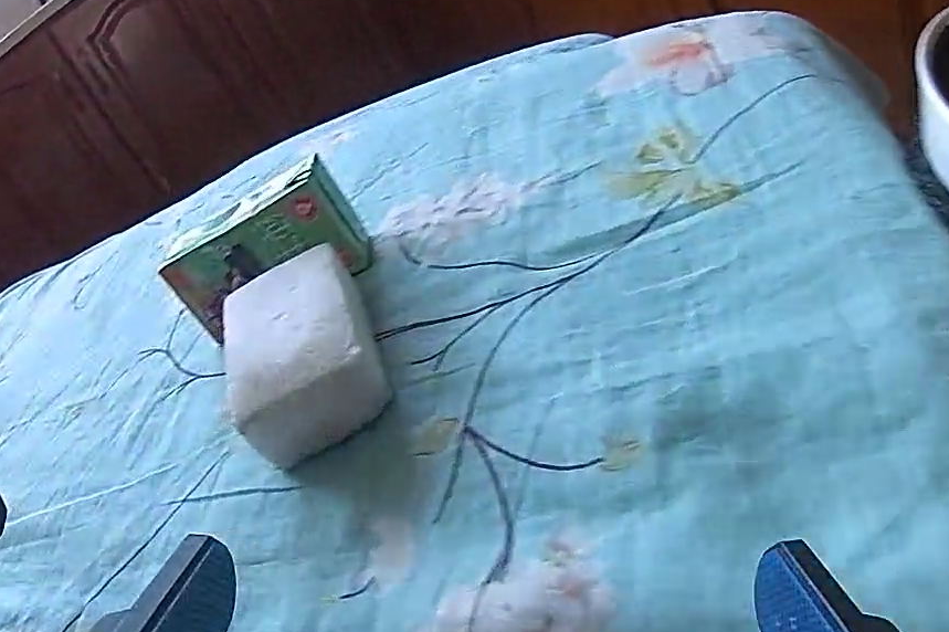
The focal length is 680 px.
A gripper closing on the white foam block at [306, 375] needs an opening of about 5.3 centimeters.
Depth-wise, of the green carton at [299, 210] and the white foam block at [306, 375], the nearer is the white foam block.
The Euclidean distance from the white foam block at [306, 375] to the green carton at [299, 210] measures 9.5 centimeters.
